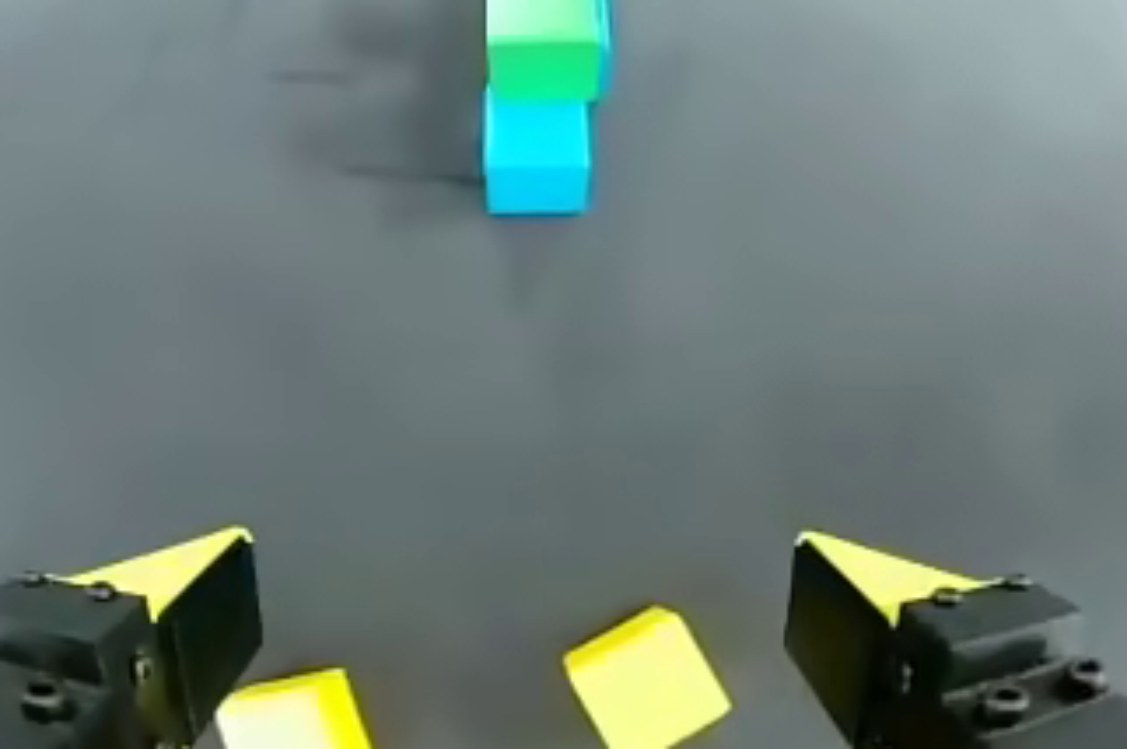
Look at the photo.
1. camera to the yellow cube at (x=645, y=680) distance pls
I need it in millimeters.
about 154 millimeters
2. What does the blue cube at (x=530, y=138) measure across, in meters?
about 0.030 meters
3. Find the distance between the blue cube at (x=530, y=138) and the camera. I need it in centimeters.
about 21.0 centimeters
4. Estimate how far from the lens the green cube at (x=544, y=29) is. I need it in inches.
about 7.4 inches
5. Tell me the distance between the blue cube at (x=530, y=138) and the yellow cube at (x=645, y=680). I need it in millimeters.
about 149 millimeters
